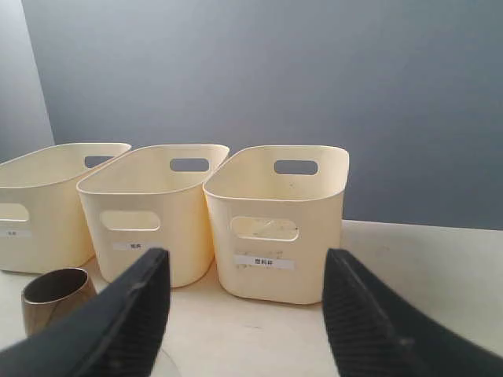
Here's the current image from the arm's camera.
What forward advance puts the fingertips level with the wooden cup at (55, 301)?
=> 0.217 m.
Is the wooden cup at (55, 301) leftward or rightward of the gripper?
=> Left.
